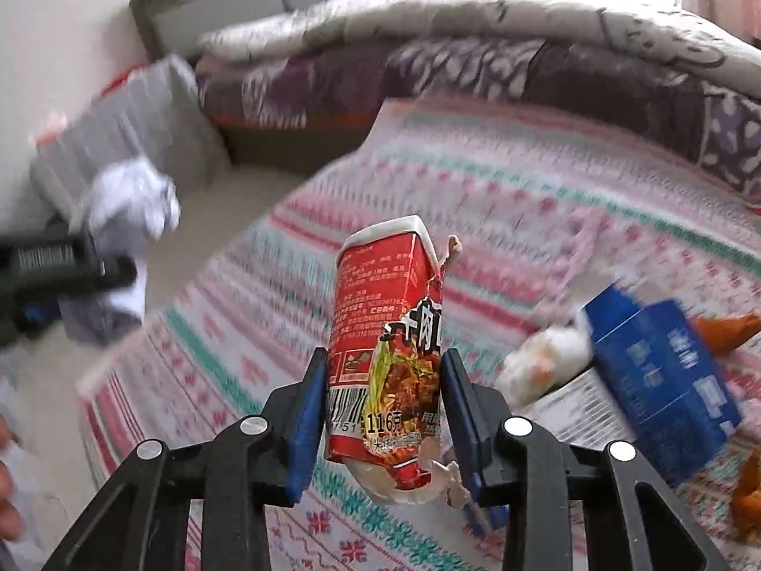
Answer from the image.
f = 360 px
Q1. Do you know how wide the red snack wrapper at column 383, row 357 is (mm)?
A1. It's about 34 mm across.

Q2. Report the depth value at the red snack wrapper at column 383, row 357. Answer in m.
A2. Approximately 0.098 m.

